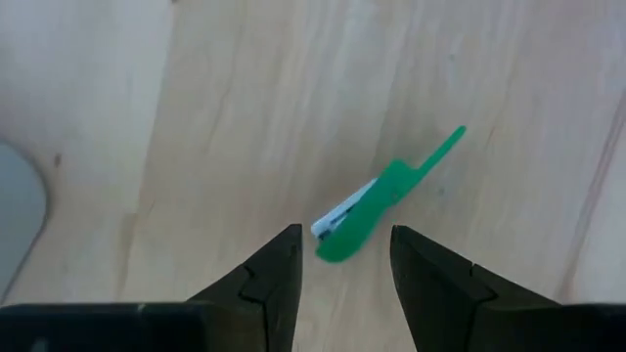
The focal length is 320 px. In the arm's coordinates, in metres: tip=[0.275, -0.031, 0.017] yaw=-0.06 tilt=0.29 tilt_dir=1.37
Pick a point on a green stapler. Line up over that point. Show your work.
Green stapler: pixel (377, 203)
Going straight down, the gripper lands at: (339, 224)
Offset right in the picture ≈ 0.016 m
Offset up in the picture ≈ 0.008 m
Picture right, in the arm's axes = (cos(yaw), sin(yaw)) = (cos(-0.06), sin(-0.06)) = (0.998, -0.060)
Picture up, in the arm's axes = (-sin(yaw), cos(yaw)) = (0.060, 0.998)
Move = offset right * picture right + offset up * picture up = 0.016 * (0.998, -0.060) + 0.008 * (0.060, 0.998) = (0.016, 0.007) m
Goal = tip + move = (0.275, -0.031) + (0.016, 0.007) = (0.291, -0.024) m
Length of the move = sqrt(0.016^2 + 0.007^2) = 0.017 m
Lined up already (within 0.02 m)? 0.017 < 0.02, so yes
